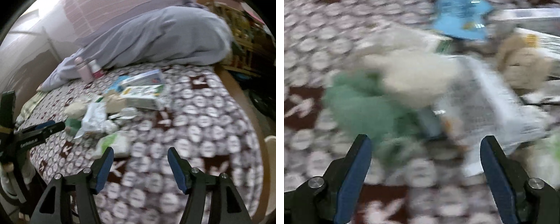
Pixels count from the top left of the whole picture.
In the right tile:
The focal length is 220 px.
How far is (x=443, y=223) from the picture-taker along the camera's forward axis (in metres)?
0.175

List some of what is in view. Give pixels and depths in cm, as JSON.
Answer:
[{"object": "blue packet", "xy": [459, 15], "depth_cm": 28.9}, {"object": "white printed wrapper", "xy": [486, 104], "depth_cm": 18.0}, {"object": "green crumpled wad", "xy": [364, 107], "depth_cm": 18.3}]

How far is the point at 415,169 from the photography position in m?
0.203

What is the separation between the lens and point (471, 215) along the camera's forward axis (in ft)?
0.584

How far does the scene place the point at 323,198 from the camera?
0.241ft

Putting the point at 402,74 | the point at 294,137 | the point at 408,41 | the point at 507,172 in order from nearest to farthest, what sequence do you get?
the point at 507,172 < the point at 402,74 < the point at 294,137 < the point at 408,41

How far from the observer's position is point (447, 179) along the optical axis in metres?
0.198

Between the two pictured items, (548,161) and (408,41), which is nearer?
(548,161)

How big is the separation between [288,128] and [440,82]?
17.4cm

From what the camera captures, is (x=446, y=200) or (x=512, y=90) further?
(x=512, y=90)

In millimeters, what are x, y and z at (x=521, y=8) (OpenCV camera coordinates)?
(168, -170, 316)

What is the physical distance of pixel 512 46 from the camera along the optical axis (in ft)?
0.684

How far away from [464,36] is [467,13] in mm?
44

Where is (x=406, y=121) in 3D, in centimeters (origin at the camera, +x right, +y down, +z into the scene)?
(-1.4, 0.9, 19.8)

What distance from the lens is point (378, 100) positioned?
0.599 ft

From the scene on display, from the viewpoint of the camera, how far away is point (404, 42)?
0.249 m

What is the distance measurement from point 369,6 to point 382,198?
0.284 metres

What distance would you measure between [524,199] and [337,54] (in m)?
0.272
